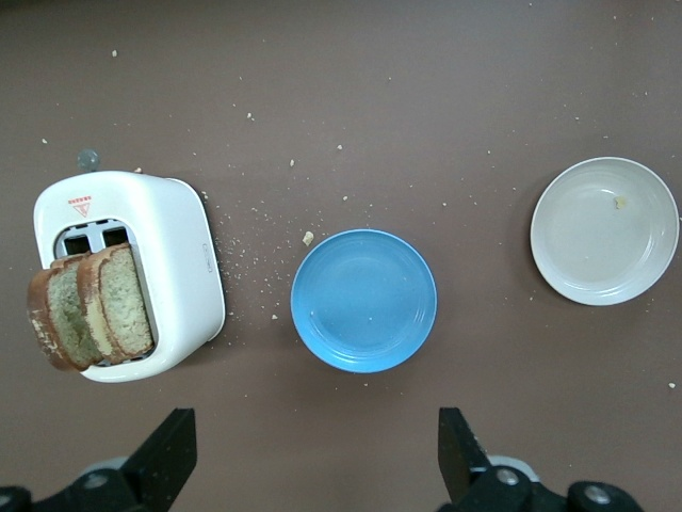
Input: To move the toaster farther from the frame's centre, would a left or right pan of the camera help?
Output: right
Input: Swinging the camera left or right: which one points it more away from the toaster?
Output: right
